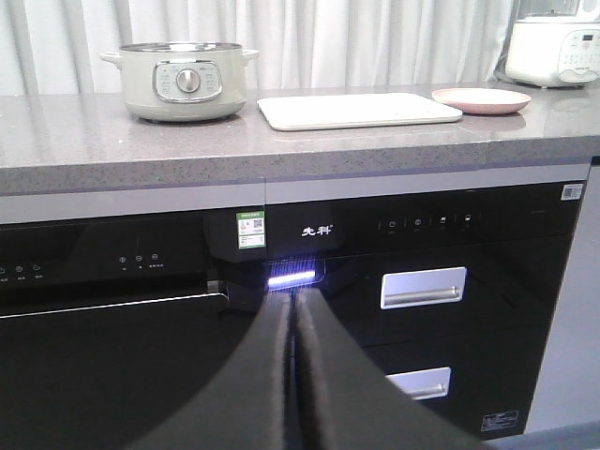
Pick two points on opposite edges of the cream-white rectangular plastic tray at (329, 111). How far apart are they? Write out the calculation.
Physical span ≈ 38.2 cm
Edge pixels: (263, 115), (448, 106)
Apparent span = √((448 − 263)² + (115 − 106)²) = 185 px
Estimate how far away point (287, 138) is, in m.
0.784
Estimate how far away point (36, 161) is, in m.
0.655
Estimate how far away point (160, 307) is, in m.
0.752
